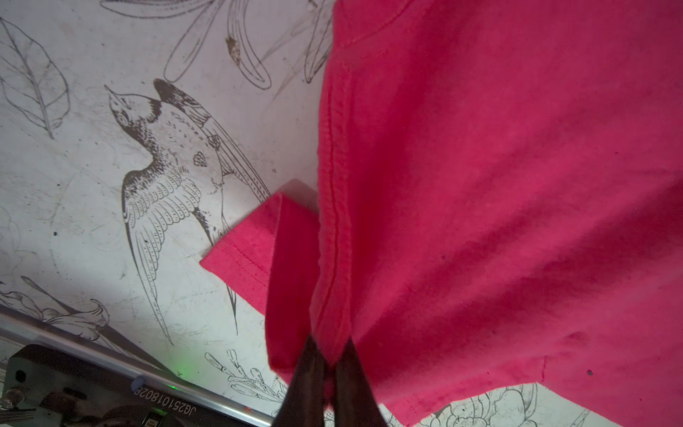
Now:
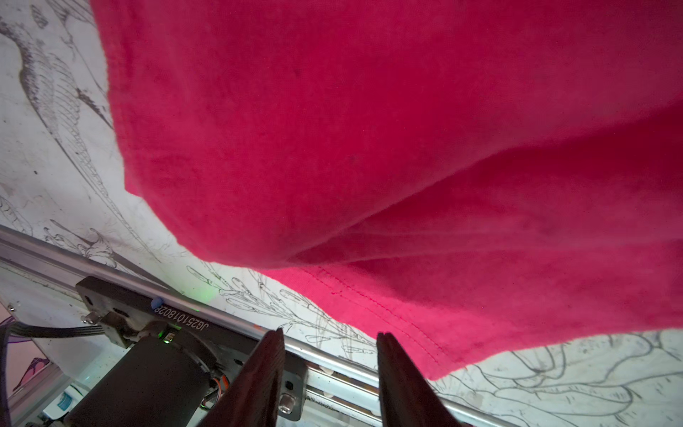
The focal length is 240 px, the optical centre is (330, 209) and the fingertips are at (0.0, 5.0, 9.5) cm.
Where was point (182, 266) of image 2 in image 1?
[199, 352]
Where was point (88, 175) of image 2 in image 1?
[142, 260]
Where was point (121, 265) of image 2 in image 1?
[105, 339]
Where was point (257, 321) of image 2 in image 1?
[254, 406]
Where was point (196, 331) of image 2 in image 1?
[185, 417]
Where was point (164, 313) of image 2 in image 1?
[145, 396]
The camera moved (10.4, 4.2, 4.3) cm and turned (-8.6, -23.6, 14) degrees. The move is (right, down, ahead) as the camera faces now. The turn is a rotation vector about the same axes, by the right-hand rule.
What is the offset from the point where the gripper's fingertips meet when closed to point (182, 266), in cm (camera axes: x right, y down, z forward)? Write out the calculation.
Match in image 1: (199, 352)
Lens distortion: small
Without the rotation = (199, 352) rotated by (8.6, 23.6, -14) degrees = (340, 308)
Parallax in x = 340 - 182 = 158 px
Pixels from centre = 340 - 330 = 10 px
Depth = (focal length * move right - pixels from centre * move ahead) / parallax = (240 * 10.4 - 10 * 4.3) / 158 = (2496 - 43) / 158 = 2453 / 158 = 15.5 cm
Right of the camera ~ -9.5 cm
Down from the camera ~ 3.5 cm
Offset = (right, down, depth) - fingertips = (-9.5, 3.5, 15.5) - (0.0, 5.0, 9.5) = (-9.5, -1.5, 6.0) cm
Is that point where the fingertips would close? no
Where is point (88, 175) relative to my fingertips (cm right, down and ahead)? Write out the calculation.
Match in image 1: (142, 260)
Lens distortion: small
Without the rotation = (142, 260) rotated by (8.6, 23.6, -14) degrees = (280, 242)
Parallax in x = 280 - 88 = 192 px
Pixels from centre = 280 - 330 = -50 px
Depth = (focal length * move right - pixels from centre * move ahead) / parallax = (240 * 10.4 - (-50) * 4.3) / 192 = (2496 - (-215)) / 192 = 2711 / 192 = 14.1 cm
Right of the camera ~ -14.3 cm
Down from the camera ~ -1.8 cm
Offset = (right, down, depth) - fingertips = (-14.3, -1.8, 14.1) - (0.0, 5.0, 9.5) = (-14.3, -6.8, 4.6) cm
Is that point where the fingertips would close? no
